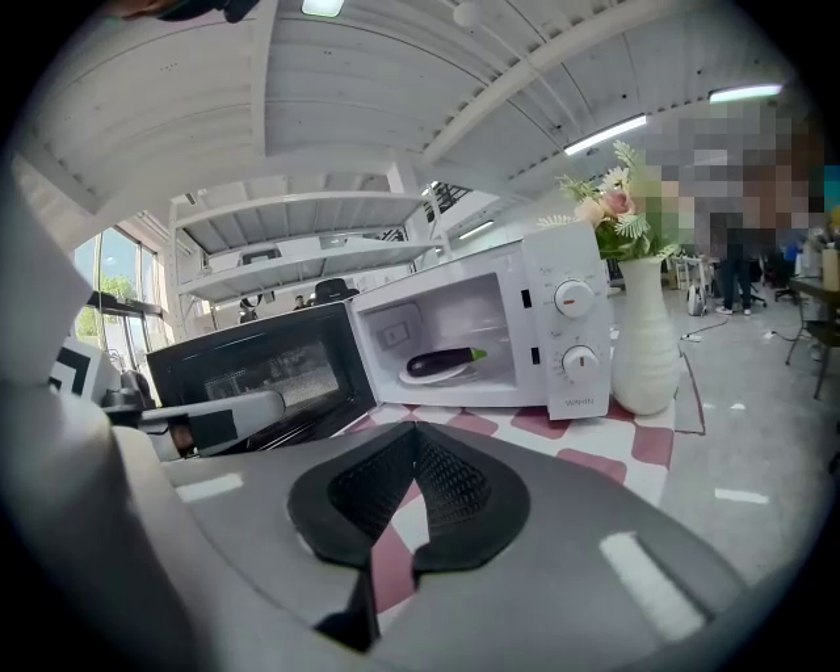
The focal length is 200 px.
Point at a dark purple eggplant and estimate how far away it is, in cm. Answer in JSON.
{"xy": [444, 360], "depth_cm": 37.7}
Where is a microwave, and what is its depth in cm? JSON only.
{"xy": [563, 328], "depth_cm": 19.7}
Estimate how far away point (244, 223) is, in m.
1.035
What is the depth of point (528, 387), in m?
0.261
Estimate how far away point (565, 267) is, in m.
0.180
